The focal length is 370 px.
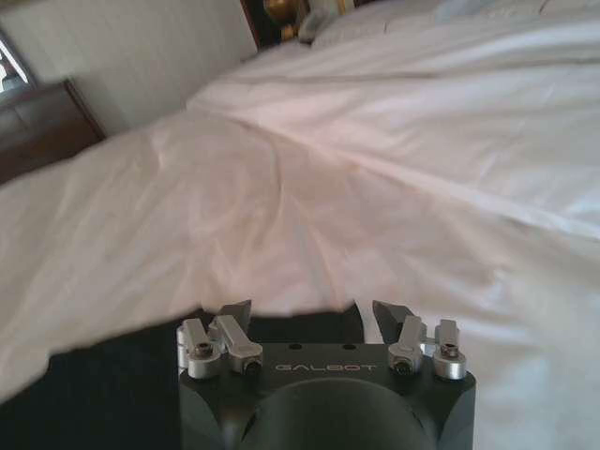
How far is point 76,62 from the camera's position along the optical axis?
2.81 meters

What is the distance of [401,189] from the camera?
503 millimetres

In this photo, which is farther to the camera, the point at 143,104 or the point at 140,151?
the point at 143,104

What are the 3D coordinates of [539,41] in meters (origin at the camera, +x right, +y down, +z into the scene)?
(0.301, -0.230, 0.451)

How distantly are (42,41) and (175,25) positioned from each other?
97.7 centimetres

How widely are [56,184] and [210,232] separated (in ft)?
2.70

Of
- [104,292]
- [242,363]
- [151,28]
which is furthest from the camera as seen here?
[151,28]

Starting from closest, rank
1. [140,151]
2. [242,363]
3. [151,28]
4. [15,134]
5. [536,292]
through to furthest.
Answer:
[242,363]
[536,292]
[140,151]
[15,134]
[151,28]

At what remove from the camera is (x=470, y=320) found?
1.010ft

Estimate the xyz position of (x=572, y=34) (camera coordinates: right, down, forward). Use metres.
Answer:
(0.320, -0.224, 0.423)

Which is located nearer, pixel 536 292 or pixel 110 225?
pixel 536 292

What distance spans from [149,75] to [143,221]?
286.0 cm

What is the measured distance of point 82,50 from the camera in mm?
2802

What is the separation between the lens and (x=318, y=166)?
0.67 meters

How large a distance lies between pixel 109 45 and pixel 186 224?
9.690ft

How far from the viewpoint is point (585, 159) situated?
1.067 feet

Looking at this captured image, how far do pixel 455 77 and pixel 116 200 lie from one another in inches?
27.60

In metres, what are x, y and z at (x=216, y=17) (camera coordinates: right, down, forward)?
(-0.682, -1.795, 3.115)

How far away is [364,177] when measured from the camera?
564mm

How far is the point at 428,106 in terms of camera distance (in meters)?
0.50

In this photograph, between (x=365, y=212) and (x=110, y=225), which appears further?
(x=110, y=225)

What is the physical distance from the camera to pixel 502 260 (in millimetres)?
343

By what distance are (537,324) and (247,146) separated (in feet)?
2.28
